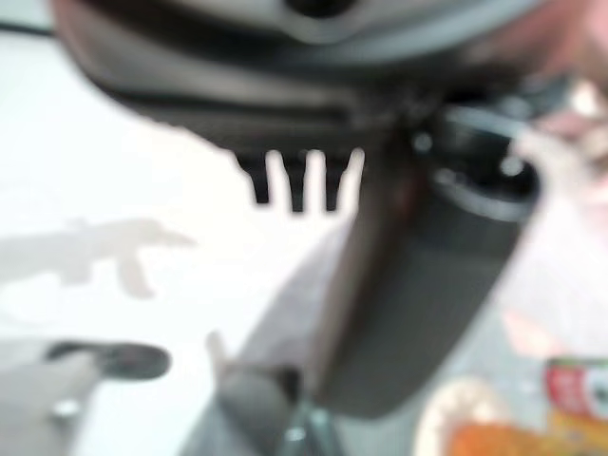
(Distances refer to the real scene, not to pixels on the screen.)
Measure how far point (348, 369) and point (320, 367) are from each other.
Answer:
around 1.2 centimeters
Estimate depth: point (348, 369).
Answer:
around 8.0 centimeters
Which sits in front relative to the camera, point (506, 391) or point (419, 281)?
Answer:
point (419, 281)
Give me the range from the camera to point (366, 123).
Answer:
around 5.6 centimeters
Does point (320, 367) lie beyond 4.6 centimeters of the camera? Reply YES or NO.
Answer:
YES
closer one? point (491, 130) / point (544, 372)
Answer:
point (491, 130)
